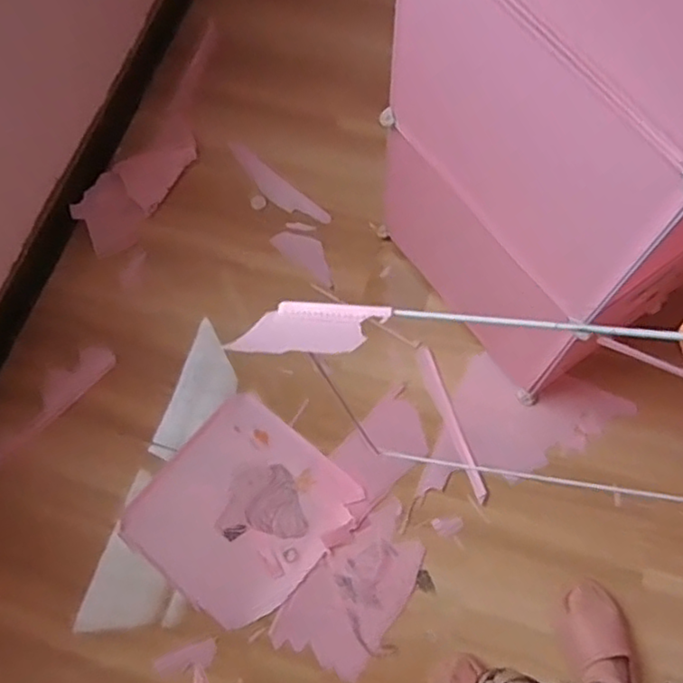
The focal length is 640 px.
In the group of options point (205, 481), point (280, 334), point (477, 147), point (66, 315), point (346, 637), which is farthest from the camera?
point (66, 315)

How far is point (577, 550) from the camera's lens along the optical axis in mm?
1168

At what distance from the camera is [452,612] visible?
114.1cm

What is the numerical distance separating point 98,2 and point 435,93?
96.3 cm

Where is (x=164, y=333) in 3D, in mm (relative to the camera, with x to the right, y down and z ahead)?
(-374, -16, 1359)

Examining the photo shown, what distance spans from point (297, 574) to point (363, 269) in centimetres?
64.7

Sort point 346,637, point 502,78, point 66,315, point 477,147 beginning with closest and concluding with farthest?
1. point 502,78
2. point 477,147
3. point 346,637
4. point 66,315

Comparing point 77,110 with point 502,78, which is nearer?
point 502,78

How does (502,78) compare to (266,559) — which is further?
(266,559)

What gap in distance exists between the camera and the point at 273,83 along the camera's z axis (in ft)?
6.57

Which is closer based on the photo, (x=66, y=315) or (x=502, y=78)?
(x=502, y=78)

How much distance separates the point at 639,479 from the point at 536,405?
0.772 feet

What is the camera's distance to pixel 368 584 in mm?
1149

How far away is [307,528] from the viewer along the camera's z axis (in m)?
1.19

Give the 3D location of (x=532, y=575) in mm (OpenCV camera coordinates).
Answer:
(347, 424, 1165)

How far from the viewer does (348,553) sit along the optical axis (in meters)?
1.17

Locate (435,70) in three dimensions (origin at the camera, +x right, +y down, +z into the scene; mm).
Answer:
(129, -373, 883)

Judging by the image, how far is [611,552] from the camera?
116.9cm

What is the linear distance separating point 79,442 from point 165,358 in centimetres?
23.5

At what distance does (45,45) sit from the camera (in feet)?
4.49

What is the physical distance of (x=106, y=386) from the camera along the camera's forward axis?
51.80 inches

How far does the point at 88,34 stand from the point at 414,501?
124.1cm

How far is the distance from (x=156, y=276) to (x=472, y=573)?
890 mm
